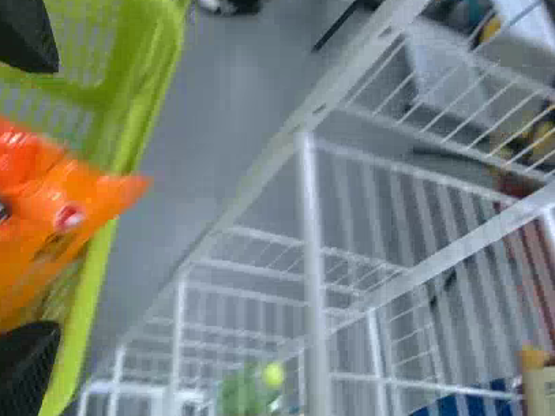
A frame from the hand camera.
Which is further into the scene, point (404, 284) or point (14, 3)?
point (404, 284)

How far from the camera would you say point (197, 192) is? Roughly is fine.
1.5 meters

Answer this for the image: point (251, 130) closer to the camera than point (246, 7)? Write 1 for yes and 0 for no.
1

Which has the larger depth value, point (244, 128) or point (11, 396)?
point (244, 128)

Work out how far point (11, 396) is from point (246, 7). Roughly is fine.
2.0 meters

